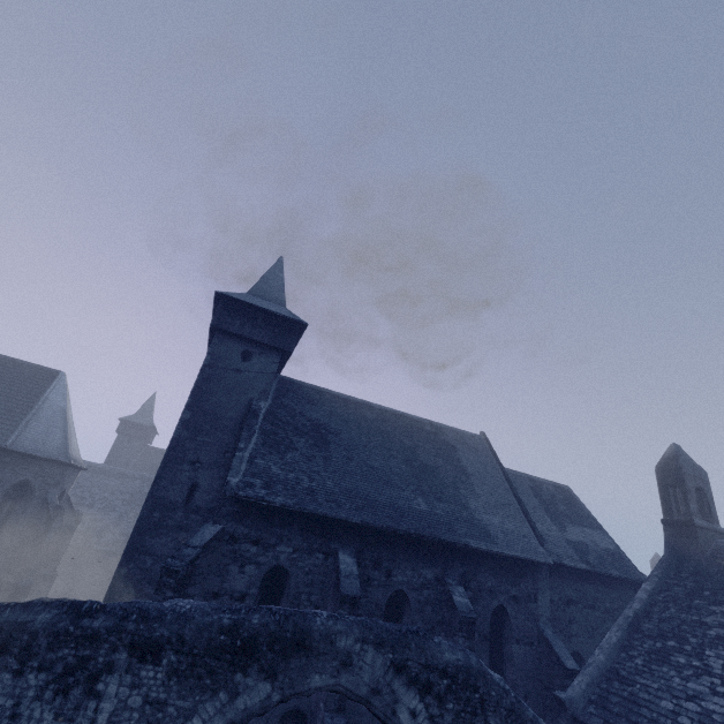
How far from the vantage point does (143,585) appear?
12.2m

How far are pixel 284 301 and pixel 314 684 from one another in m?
15.6

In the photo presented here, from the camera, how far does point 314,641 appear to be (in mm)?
7752

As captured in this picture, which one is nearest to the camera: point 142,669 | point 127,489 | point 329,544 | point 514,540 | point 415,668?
point 142,669

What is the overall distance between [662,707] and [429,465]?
1007cm

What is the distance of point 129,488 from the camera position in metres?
33.8

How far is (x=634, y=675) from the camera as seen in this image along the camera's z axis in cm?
1181

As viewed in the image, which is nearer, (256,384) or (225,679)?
(225,679)

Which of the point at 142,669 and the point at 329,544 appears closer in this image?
the point at 142,669

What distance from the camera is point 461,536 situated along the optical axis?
46.8ft

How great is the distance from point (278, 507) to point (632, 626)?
1349 cm

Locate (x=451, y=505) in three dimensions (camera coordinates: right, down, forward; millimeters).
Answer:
(3785, 6139, 15649)

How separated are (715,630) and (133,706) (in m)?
16.4

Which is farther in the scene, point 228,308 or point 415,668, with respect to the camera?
point 228,308

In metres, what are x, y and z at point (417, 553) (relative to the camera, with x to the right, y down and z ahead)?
(2.05, 7.10, 13.56)

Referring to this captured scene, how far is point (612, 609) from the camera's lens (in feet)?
53.1

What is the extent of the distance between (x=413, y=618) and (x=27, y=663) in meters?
10.5

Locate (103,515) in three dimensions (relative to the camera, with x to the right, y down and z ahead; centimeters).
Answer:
(-2117, 1267, 3011)

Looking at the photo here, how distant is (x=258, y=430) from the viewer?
1469cm

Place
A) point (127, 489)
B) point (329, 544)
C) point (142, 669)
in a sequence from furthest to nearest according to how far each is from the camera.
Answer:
1. point (127, 489)
2. point (329, 544)
3. point (142, 669)

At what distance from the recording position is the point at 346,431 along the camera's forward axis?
16.9 metres

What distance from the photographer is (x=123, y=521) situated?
30.3 m

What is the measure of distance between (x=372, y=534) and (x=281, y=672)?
6143 mm
